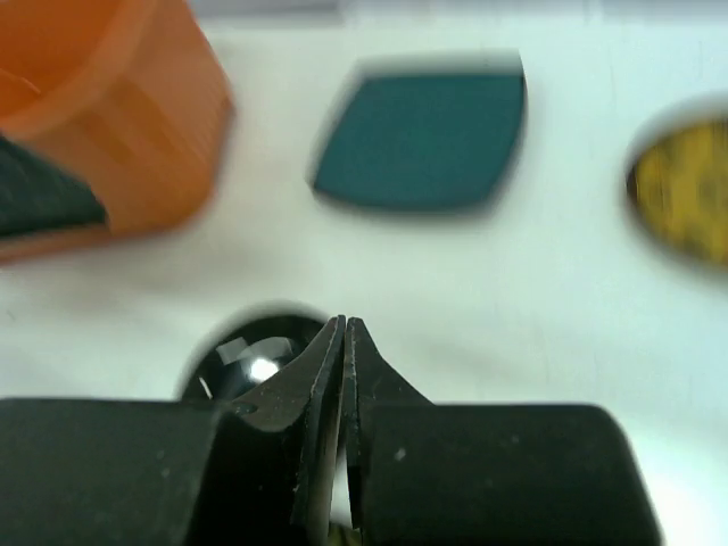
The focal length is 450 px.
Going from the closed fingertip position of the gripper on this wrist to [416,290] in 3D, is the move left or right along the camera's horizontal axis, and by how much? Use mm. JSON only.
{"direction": "right", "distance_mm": 50}

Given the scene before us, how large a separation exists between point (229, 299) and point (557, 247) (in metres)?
0.294

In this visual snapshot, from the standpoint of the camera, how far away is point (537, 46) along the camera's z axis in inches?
19.24

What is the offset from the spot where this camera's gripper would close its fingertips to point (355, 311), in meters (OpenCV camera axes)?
(-0.001, 0.010, 0.228)

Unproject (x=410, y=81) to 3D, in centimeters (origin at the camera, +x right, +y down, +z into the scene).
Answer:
(5.1, -22.3, 49.8)

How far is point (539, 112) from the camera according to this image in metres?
0.437

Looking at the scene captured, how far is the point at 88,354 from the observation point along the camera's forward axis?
1.427 ft

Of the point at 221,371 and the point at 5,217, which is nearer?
the point at 5,217

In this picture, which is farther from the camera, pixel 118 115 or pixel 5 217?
pixel 118 115

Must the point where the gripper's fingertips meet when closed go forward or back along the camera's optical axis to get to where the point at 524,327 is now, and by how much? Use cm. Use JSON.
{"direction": "forward", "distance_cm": 18.2}

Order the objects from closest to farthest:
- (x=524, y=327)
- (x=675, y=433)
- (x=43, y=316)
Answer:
(x=675, y=433) → (x=524, y=327) → (x=43, y=316)

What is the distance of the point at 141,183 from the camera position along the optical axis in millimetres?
427

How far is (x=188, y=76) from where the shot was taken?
48.4 cm

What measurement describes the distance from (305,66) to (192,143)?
0.670ft

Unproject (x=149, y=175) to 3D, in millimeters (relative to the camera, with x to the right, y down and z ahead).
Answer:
(-210, -102, 432)

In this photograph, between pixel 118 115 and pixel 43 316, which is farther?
pixel 43 316

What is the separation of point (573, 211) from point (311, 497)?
1.207 ft

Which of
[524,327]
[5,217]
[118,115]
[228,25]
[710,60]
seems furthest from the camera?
[228,25]

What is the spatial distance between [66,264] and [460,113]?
18.63 inches

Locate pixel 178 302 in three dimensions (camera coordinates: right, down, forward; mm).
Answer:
(-184, 22, 438)

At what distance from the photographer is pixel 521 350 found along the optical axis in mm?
322

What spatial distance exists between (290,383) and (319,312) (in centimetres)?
29.9

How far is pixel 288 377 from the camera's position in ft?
0.307

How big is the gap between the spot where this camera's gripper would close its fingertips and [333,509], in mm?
86

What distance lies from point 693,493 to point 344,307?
263mm

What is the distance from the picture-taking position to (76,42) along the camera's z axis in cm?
53.5

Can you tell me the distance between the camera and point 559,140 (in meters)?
0.412
